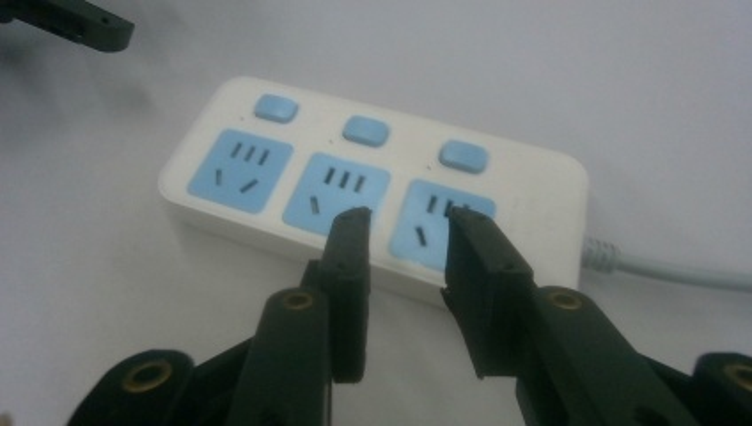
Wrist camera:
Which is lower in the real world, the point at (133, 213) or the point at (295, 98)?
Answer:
the point at (133, 213)
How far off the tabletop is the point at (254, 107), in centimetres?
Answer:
2.8 cm
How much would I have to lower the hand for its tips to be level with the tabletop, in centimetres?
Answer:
5.5 cm
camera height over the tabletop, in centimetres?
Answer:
16.0 cm
